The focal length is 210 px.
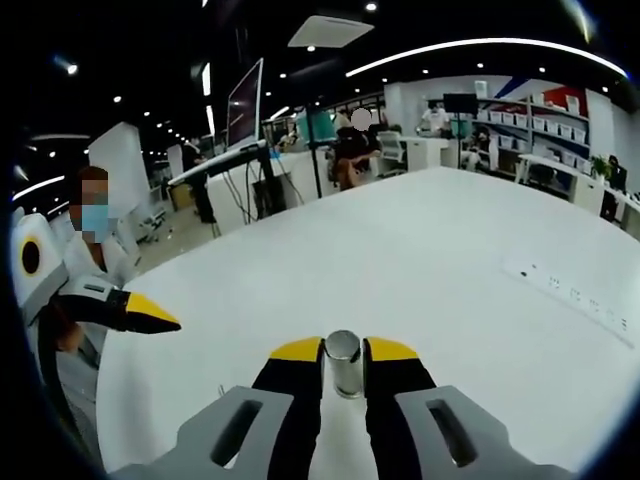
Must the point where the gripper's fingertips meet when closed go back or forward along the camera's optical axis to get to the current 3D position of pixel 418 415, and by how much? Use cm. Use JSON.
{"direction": "back", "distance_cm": 8.4}

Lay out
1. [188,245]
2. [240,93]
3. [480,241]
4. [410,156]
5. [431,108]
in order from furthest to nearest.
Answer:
[431,108], [410,156], [188,245], [240,93], [480,241]

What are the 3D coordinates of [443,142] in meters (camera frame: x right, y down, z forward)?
(1.867, -1.729, 2.961)

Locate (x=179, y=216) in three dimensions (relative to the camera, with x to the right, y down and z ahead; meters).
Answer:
(-3.259, -0.583, 3.592)

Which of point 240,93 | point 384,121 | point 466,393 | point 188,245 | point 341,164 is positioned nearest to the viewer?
point 466,393

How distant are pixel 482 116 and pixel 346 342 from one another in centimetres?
561.3

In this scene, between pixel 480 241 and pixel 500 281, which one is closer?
pixel 500 281

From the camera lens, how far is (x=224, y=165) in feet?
1.579

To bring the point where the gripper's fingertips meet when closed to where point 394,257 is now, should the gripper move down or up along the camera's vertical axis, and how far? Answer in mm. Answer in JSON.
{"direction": "up", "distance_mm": 44}

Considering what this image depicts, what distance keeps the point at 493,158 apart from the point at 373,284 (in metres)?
4.550

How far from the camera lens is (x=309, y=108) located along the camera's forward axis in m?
1.477

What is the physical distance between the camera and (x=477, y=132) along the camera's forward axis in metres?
3.355

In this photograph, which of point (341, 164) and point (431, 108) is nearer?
point (341, 164)

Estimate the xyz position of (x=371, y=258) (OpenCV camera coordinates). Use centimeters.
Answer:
(5.2, 2.0, 28.6)

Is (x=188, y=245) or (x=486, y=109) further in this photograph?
(x=486, y=109)

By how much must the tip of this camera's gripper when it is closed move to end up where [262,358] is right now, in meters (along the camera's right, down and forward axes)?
(-0.070, 0.044, 0.042)

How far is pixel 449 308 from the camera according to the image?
7.36 inches

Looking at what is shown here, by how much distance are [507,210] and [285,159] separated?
186.2cm

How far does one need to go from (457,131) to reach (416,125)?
6.623 ft

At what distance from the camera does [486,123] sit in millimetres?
3335

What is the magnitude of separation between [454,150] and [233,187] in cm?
352.7

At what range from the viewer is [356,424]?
0.108 meters

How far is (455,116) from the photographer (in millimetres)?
3157

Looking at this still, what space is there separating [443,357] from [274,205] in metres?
0.724

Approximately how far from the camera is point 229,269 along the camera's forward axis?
1.021 ft

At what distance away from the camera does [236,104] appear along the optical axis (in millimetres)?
544

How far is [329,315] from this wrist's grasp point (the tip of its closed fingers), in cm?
8.4
